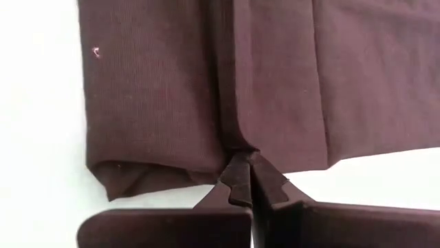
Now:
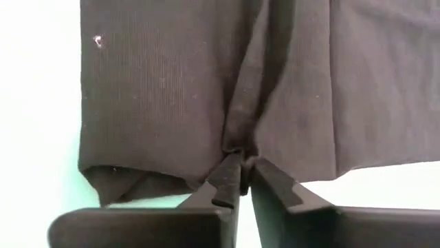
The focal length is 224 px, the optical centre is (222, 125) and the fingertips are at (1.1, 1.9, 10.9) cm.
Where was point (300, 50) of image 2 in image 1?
[286, 47]
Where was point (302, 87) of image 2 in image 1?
[290, 83]
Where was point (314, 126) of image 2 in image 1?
[304, 118]
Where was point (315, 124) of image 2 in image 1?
[305, 117]
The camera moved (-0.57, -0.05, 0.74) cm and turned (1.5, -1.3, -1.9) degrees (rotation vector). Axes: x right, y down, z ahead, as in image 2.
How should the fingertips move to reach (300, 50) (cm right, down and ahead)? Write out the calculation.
In image 1: (286, 47)
Lens distortion: small
With the camera's turn undone = (286, 47) rotated by (-1.5, 1.3, 1.9) degrees = (293, 55)
Parallax in x = 293 - 300 = -7 px, too small to triangulate
Estimated depth: about 14.1 cm
Right of the camera = (x - centre x) * depth / focal length = (300 - 222) * 14.1 / 224 = 4.9 cm
Down from the camera = (y - centre y) * depth / focal length = (50 - 125) * 14.1 / 224 = -4.7 cm
Offset = (right, down, depth) - fingertips = (4.9, -4.7, 14.1) - (1.1, 1.9, 10.9) = (3.8, -6.6, 3.2) cm
Between the fingers? no
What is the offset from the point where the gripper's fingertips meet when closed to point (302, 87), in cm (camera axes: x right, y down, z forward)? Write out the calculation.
In image 1: (290, 83)
Lens distortion: small, but the point shifts too little to triangulate reliably
Estimated depth: about 14.3 cm
Right of the camera = (x - centre x) * depth / focal length = (302 - 222) * 14.3 / 224 = 5.1 cm
Down from the camera = (y - centre y) * depth / focal length = (87 - 125) * 14.3 / 224 = -2.4 cm
Offset = (right, down, depth) - fingertips = (5.1, -2.4, 14.3) - (1.1, 1.9, 10.9) = (4.0, -4.3, 3.4) cm
Between the fingers? no
